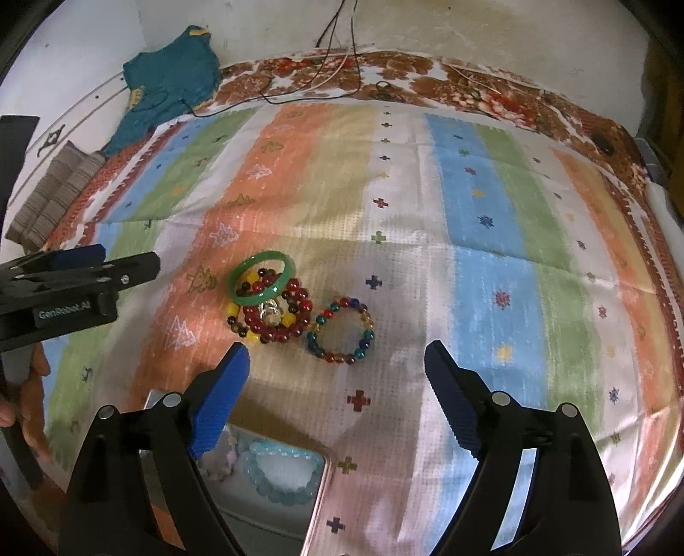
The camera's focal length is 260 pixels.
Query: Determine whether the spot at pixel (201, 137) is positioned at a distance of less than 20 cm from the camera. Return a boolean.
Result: false
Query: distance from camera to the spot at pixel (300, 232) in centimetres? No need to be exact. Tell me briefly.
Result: Somewhere near 30 cm.
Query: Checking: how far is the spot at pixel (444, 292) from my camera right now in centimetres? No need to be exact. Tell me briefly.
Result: Roughly 25 cm.
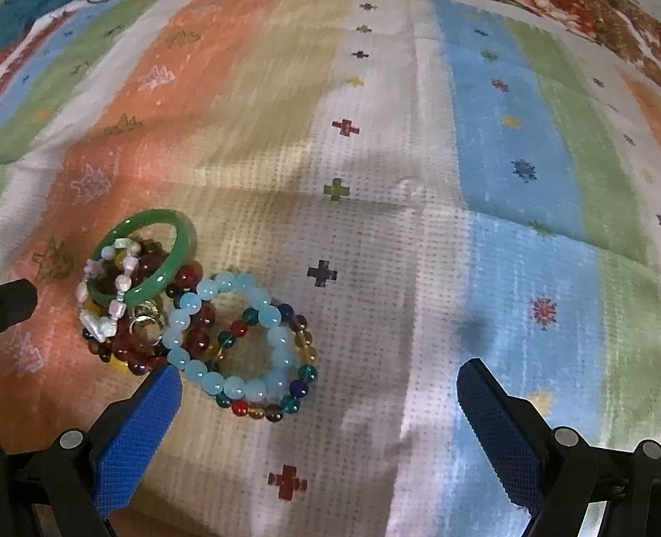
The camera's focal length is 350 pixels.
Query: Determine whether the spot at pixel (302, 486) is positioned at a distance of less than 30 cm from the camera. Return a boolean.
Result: true
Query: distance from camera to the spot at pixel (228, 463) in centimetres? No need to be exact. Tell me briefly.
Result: Somewhere near 15 cm.
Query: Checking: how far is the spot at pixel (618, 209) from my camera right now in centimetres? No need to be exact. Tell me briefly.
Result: Roughly 23 cm.
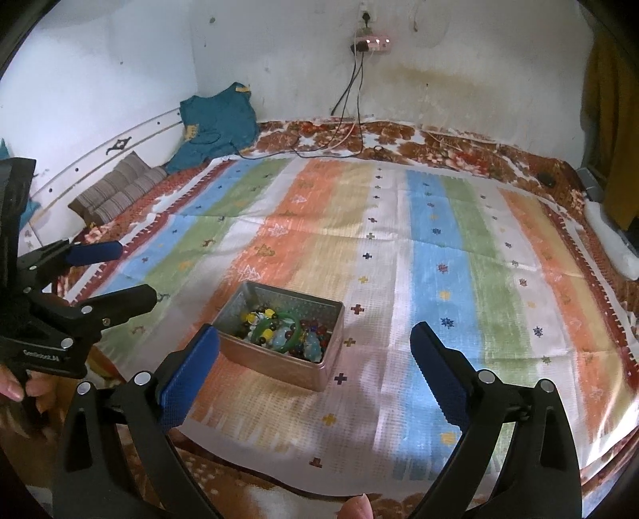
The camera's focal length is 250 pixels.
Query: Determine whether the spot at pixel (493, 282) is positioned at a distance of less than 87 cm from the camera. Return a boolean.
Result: true
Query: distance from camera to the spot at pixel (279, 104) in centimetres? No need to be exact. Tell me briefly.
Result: Somewhere near 105 cm.
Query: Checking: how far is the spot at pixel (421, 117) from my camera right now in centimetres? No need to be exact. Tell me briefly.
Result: Roughly 89 cm.
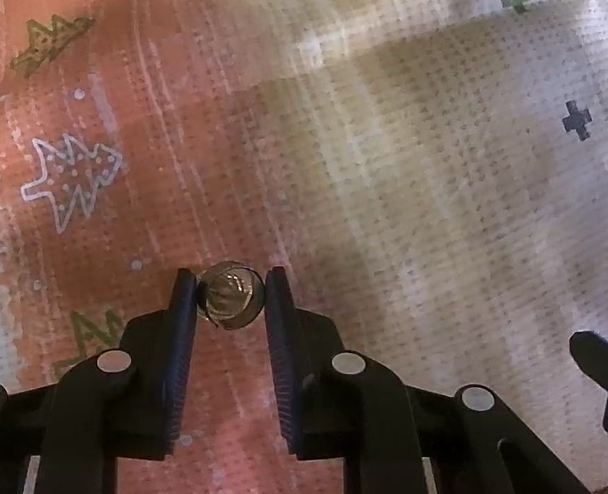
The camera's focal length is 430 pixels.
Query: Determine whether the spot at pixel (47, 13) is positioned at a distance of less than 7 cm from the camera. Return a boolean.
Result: false
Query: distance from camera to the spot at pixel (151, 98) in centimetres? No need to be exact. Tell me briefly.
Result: Somewhere near 14 cm.
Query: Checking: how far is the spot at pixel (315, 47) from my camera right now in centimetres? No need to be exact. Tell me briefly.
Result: Roughly 14 cm.
